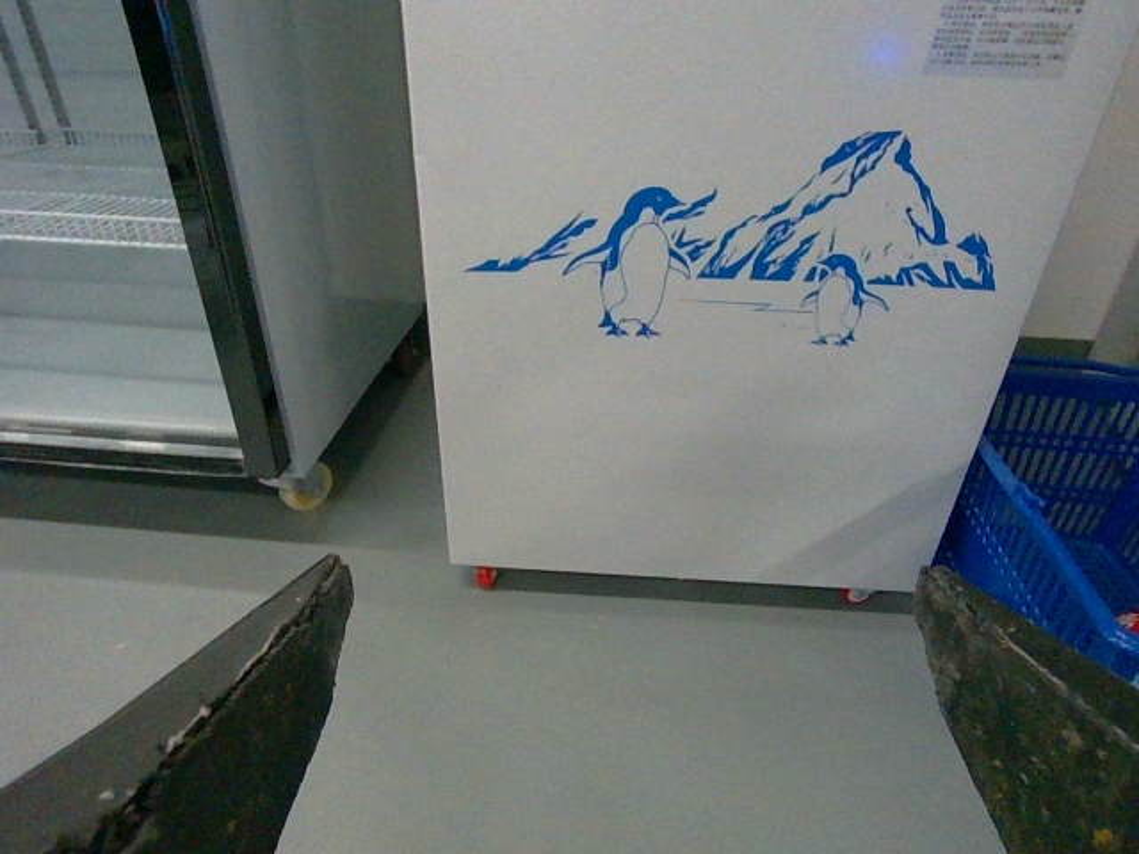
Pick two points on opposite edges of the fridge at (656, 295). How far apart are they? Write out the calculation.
Real span ≈ 49.7 cm
Opposite edges: (428, 295), (1031, 295)
Span in the image = 1031 − 428 = 603 px
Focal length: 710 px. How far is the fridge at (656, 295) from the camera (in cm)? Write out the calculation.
Depth = focal length × real span ÷ span in the image = 710 × 49.7 ÷ 603 = 58.5 cm
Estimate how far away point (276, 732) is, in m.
0.080
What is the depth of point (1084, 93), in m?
0.496
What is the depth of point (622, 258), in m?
0.582
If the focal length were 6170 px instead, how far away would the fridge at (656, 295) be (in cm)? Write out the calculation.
Depth = focal length × real span ÷ span in the image = 6170 × 49.7 ÷ 603 = 508.5 cm
